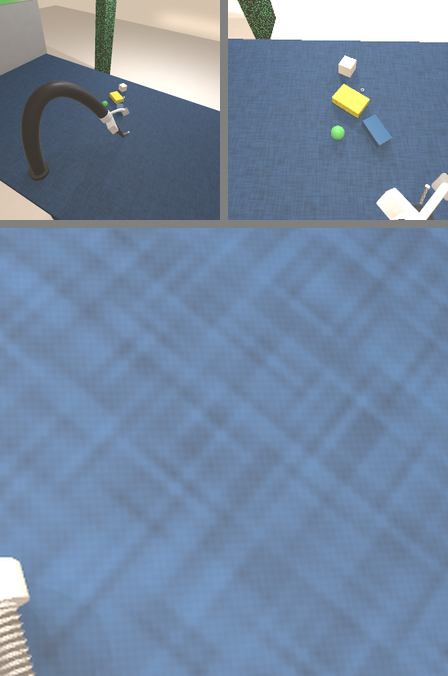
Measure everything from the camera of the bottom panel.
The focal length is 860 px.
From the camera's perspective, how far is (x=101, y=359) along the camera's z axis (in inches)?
7.08

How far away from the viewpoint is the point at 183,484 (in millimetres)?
175

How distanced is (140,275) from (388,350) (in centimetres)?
6.0

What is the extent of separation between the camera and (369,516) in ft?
0.608

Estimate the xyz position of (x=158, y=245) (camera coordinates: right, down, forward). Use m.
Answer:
(-0.015, -0.047, 0.196)

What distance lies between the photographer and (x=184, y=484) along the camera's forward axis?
0.175m

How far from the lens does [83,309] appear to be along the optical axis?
183 mm

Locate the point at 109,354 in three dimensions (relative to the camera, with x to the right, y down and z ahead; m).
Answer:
(-0.024, -0.021, 0.181)

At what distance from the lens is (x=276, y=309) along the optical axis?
19.9 centimetres

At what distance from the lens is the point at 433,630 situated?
0.180 m

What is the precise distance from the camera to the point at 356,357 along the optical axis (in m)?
0.200

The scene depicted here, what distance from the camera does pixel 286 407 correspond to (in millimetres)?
189

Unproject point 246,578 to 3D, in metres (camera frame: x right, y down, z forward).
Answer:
(0.004, 0.025, 0.171)
